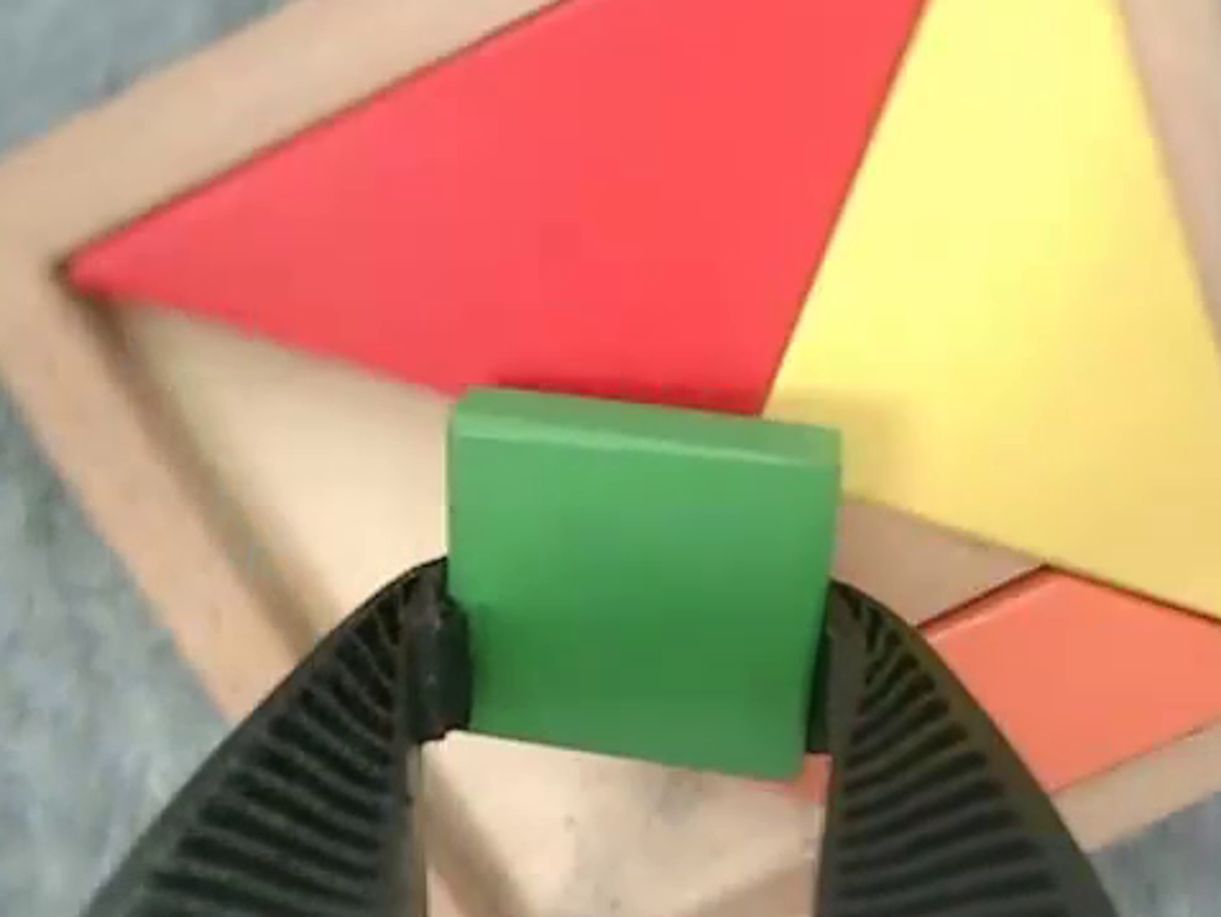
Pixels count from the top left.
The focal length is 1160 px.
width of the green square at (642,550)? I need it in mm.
35 mm

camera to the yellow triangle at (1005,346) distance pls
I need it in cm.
11.9 cm

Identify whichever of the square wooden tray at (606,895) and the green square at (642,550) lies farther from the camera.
the square wooden tray

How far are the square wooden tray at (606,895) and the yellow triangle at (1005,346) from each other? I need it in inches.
3.2 in

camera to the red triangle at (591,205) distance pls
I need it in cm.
11.1 cm

